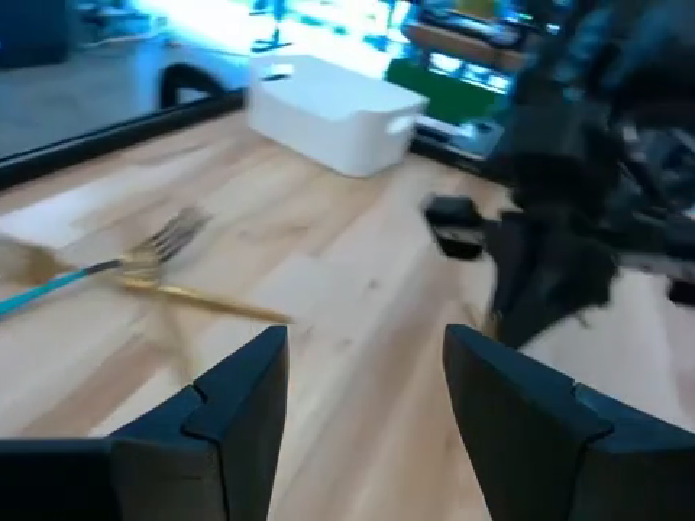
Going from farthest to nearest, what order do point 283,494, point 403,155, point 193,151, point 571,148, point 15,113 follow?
point 15,113 → point 403,155 → point 193,151 → point 571,148 → point 283,494

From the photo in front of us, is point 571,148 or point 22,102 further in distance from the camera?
point 22,102

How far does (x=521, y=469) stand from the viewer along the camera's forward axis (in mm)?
75

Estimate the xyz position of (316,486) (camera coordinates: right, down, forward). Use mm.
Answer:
(-16, 114, 234)

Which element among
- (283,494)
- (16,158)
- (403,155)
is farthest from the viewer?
(403,155)

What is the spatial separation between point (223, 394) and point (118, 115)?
9.390 ft

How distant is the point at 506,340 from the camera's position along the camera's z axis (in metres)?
0.27

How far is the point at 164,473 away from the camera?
4.2 centimetres

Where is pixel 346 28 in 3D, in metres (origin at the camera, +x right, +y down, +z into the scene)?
(-0.010, -1.743, 3.528)

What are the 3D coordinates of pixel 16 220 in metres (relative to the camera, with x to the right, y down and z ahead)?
(-0.255, -0.031, 0.347)

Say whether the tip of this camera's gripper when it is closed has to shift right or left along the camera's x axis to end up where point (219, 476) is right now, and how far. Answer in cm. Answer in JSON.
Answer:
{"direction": "left", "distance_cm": 2.1}

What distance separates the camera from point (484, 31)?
190.2cm

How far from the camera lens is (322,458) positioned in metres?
0.25

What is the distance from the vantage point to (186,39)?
152.19 inches

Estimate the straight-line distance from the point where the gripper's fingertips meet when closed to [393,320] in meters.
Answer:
0.25

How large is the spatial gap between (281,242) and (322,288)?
0.215ft

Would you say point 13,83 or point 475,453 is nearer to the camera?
point 475,453

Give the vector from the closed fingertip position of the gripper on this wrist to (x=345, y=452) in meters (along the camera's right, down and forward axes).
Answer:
(-0.006, 0.084, 0.144)

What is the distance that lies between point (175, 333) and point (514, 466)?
0.26m

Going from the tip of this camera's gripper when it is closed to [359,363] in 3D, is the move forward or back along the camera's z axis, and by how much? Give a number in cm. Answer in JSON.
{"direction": "forward", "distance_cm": 20.1}

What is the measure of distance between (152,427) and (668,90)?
31.2cm

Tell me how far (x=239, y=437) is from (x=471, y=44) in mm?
2016

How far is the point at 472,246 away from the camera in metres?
0.36

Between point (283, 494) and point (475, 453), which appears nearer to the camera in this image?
point (475, 453)

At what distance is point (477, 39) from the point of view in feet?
6.04

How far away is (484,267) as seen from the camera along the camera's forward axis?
448mm

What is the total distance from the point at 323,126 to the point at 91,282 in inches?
12.22
